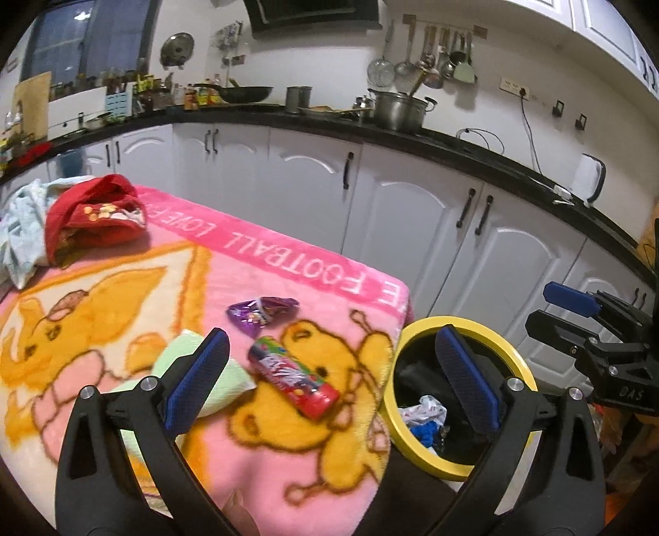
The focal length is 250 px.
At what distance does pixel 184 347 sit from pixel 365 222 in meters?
0.737

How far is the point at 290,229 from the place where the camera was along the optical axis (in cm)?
104.7

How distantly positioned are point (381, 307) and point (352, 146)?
60.7 cm

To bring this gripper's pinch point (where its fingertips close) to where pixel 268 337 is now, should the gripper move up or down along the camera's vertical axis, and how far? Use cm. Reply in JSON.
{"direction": "down", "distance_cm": 3.6}

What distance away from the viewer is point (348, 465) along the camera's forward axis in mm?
156

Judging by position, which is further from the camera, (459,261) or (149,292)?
(459,261)

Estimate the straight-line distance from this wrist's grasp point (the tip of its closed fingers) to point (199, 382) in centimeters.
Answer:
7.2

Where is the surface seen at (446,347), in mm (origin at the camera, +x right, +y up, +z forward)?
(51, -38, 99)

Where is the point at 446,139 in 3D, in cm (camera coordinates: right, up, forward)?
(54.5, 56.8, 98.8)

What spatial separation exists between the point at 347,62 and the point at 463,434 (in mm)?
1606

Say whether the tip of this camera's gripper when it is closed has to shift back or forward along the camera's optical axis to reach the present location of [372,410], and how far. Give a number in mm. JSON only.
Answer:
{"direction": "forward", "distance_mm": 73}

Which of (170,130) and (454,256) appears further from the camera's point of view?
(170,130)

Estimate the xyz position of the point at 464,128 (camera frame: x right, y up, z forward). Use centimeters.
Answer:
(64.2, 63.6, 95.8)

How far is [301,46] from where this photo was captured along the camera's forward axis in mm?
1118

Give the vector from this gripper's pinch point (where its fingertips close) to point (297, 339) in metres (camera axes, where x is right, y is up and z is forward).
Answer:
(-0.033, -0.048, 0.131)

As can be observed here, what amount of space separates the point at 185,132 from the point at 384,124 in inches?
42.50

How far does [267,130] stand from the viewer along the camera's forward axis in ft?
2.891

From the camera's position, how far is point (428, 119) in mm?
1028

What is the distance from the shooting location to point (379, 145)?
707 mm

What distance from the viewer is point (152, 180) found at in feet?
3.929

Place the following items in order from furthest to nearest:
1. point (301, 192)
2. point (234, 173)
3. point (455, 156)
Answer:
point (234, 173), point (301, 192), point (455, 156)

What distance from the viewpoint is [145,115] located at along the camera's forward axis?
4.001 feet

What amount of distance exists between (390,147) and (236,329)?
0.664 meters

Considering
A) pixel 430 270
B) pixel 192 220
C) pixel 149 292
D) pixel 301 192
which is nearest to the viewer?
pixel 149 292

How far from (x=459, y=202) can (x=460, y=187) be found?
1.72 inches

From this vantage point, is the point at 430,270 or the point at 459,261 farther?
the point at 430,270

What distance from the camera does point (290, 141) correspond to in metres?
0.858
